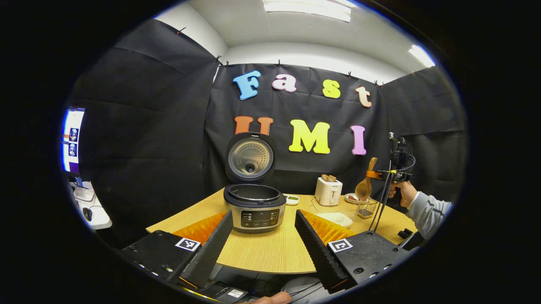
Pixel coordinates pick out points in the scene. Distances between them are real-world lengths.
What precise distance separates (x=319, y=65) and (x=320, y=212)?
1.492m

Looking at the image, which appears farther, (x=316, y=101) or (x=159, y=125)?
(x=316, y=101)

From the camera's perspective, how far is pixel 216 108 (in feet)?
3.363

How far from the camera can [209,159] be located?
1049 millimetres

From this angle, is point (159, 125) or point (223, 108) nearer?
point (159, 125)

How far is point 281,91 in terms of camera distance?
3.411 feet

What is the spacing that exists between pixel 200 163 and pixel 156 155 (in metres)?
0.409

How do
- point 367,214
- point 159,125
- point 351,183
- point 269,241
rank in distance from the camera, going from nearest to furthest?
point 269,241 → point 367,214 → point 159,125 → point 351,183

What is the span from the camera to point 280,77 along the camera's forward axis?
41.02 inches

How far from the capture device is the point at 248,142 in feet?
1.874

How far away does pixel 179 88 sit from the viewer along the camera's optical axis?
0.681 m

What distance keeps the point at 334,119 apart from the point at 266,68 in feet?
2.721

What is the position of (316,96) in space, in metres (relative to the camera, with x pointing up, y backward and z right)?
(0.562, -1.020, 0.402)

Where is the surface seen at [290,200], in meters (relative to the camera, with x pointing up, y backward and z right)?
(-0.324, -0.760, 0.125)

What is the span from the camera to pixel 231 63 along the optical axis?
1.074 metres

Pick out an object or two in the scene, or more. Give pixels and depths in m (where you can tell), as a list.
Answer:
- rice cooker [255, 207]: 0.384 m
- table [262, 253]: 0.290 m
- wire chopstick holder [366, 208]

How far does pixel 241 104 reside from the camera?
104.4 centimetres

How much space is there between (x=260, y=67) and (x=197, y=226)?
4.535 feet
